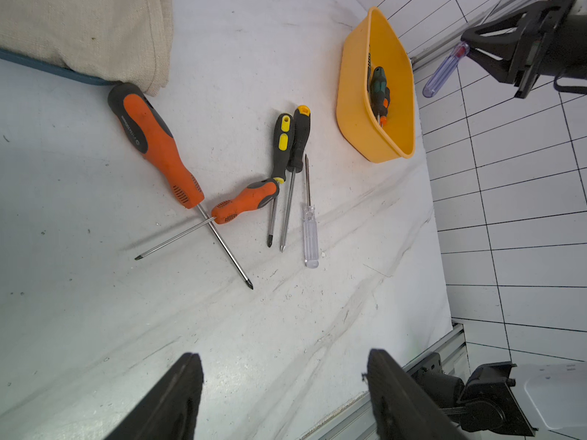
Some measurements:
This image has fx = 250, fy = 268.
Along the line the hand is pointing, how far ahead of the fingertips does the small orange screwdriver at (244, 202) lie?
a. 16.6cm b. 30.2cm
a. 16.6cm

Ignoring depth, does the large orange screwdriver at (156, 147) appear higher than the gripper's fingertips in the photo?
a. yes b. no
a. yes

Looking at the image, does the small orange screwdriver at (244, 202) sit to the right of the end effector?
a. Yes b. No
b. No

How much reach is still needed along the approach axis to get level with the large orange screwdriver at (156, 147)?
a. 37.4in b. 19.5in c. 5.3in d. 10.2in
c. 5.3in

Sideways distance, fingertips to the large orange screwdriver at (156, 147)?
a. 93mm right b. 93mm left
b. 93mm left

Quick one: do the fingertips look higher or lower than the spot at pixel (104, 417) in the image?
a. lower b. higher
b. higher

